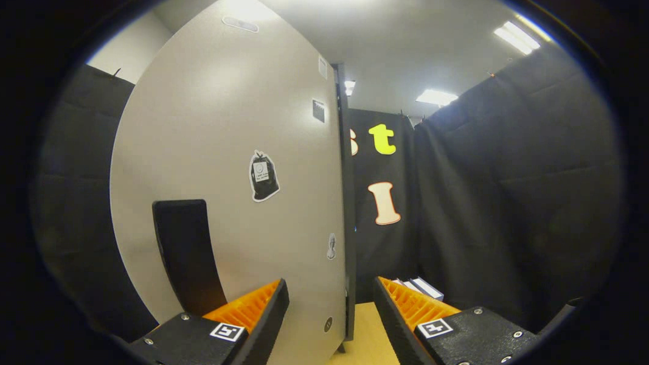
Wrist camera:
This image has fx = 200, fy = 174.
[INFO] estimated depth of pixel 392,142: 127.6 cm
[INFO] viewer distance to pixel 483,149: 73.6 cm
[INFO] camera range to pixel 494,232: 62.1 cm
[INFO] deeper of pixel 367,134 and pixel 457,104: pixel 367,134
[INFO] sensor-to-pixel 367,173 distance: 120.1 cm
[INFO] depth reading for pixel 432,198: 103.5 cm
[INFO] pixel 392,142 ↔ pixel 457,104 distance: 54.4 cm
